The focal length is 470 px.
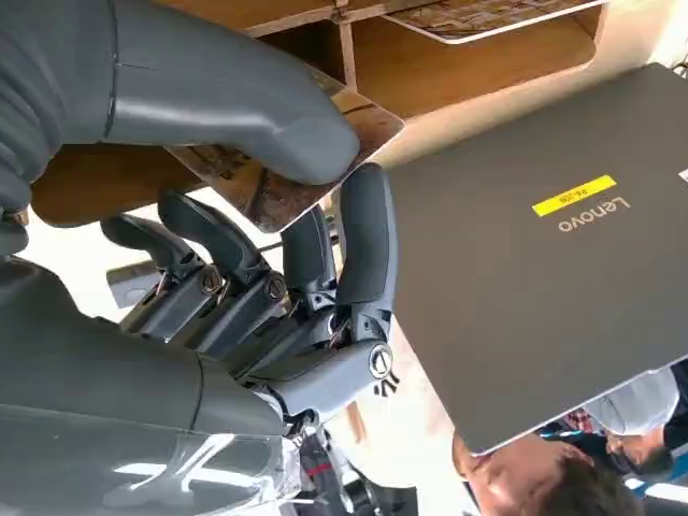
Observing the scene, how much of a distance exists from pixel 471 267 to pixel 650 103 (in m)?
0.243

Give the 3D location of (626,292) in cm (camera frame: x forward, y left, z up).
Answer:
(31.9, -19.6, -2.4)

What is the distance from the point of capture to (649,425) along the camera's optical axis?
2.000 metres

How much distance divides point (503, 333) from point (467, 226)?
0.319 ft

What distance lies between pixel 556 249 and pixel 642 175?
0.105 m

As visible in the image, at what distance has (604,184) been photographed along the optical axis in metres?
0.375

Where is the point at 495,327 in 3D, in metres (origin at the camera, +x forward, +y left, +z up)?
(0.323, -0.105, -0.048)

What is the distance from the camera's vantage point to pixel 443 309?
33.9 cm

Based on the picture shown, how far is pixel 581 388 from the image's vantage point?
11.39 inches

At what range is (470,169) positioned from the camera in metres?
0.411

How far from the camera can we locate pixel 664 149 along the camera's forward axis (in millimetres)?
384

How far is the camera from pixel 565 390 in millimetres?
290

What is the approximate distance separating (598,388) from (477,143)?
9.32 inches

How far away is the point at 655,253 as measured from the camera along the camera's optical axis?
1.092 feet

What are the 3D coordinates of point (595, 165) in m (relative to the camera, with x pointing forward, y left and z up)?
(0.389, -0.212, 0.078)

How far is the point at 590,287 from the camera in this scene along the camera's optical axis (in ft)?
1.072

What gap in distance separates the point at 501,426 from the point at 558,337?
0.074 metres

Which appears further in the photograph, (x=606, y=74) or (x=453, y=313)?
(x=606, y=74)

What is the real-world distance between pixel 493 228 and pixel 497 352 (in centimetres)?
10.6
